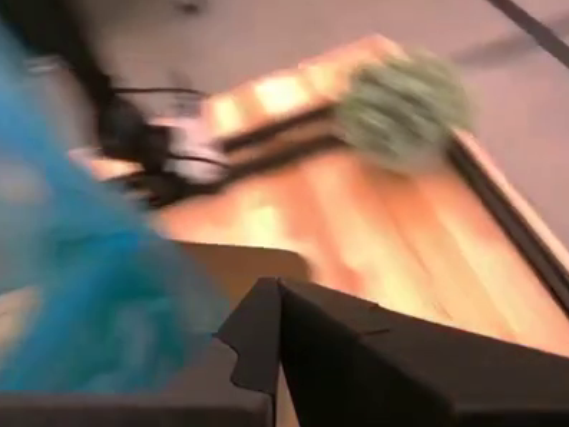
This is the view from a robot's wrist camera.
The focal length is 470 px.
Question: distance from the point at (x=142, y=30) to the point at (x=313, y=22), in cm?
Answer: 88.8

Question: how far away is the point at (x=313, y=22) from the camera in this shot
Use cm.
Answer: 211.4

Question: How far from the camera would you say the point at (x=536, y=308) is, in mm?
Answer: 499

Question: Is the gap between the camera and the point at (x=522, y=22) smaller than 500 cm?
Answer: yes

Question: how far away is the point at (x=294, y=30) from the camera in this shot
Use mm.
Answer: 2099

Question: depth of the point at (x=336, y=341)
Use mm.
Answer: 73

